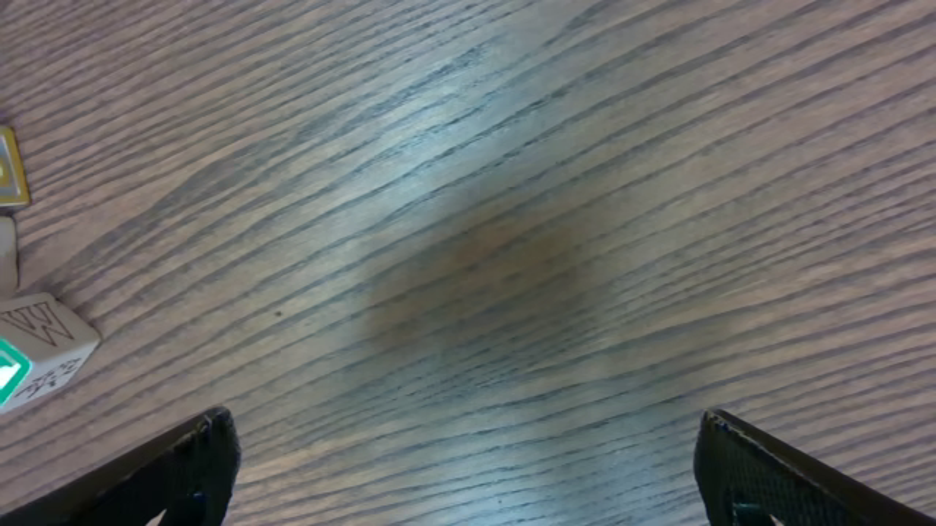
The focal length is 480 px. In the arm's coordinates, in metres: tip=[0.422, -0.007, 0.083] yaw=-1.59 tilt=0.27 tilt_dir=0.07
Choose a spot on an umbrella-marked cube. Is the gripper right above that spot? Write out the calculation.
Umbrella-marked cube: pixel (50, 341)
Spot straight below the gripper: (470, 311)
Error right in the image ≈ -0.159 m
Error up in the image ≈ -0.010 m
Image right, in the arm's axes = (cos(yaw), sin(yaw)) = (cos(-1.59), sin(-1.59)) = (-0.019, -1.000)
Image up, in the arm's axes = (-sin(yaw), cos(yaw)) = (1.000, -0.019)
Move = error right × image right + error up × image up = -0.159 × (-0.019, -1.000) + (-0.010) × (1.000, -0.019) = (-0.007, 0.159) m
Goal = tip + move = (0.422, -0.007) + (-0.007, 0.159) = (0.415, 0.152) m
Length of the move = √((-0.007)² + 0.159²) = 0.159 m
Lined up (within 0.02 m)? 0.159 ≥ 0.02, so no
